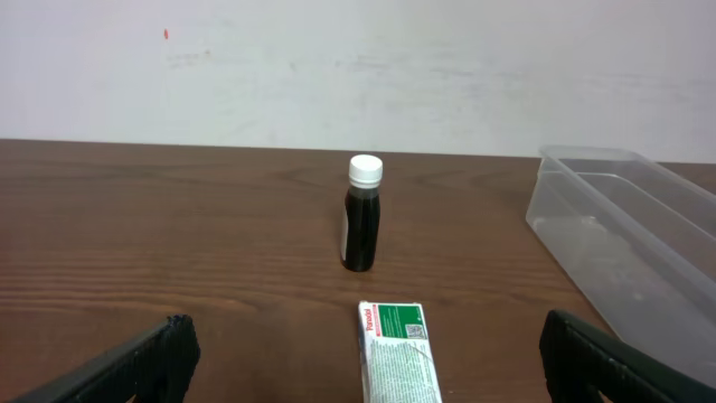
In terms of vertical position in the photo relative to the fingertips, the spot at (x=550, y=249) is further up.
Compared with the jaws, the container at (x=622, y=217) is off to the right.
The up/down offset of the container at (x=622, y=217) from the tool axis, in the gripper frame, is 75 mm down.
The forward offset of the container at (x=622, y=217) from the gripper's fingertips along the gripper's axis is 200 mm.
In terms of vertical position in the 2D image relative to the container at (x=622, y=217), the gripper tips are further down.
